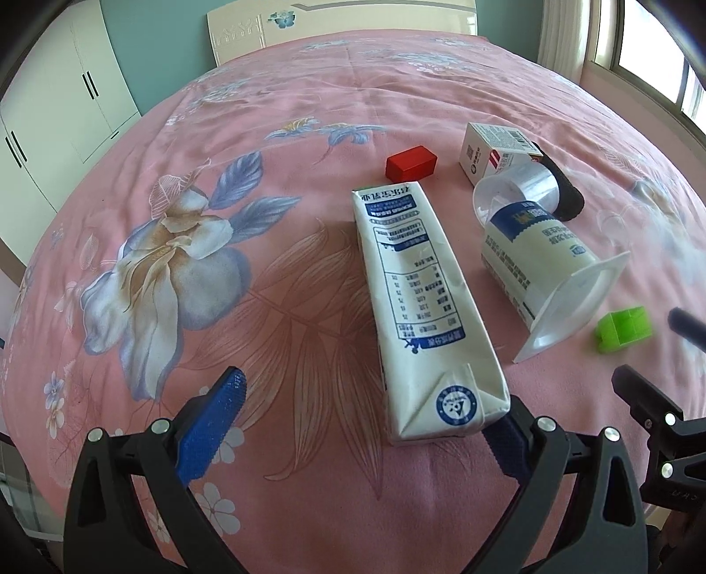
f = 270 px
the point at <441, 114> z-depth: 10.5 inches
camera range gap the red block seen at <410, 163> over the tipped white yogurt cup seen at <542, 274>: 3.9 inches
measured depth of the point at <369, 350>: 5.0 inches
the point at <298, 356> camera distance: 5.0 inches
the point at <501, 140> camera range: 6.5 inches
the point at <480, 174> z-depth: 7.2 inches
